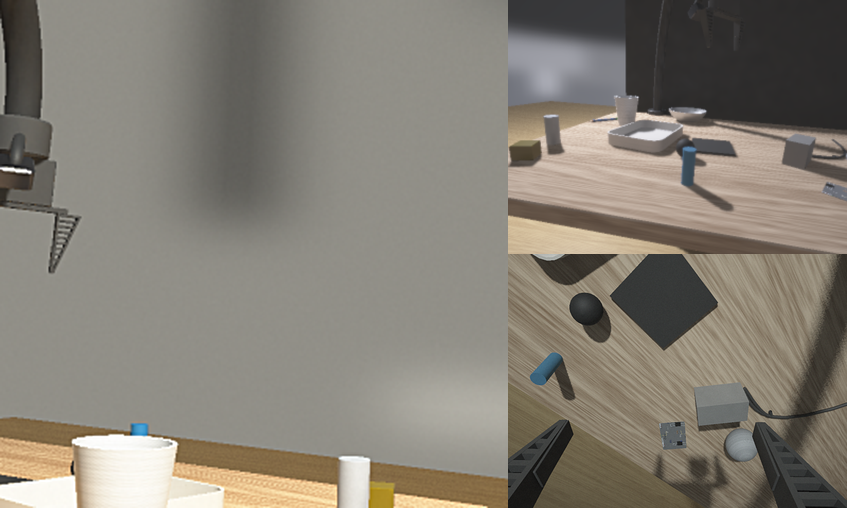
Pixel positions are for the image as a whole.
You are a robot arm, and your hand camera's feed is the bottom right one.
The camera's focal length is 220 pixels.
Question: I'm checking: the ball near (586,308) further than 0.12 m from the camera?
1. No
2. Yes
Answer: 2

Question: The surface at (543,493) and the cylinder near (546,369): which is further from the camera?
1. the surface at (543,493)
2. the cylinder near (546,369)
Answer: 1

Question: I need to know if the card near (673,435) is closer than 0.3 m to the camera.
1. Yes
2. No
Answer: 2

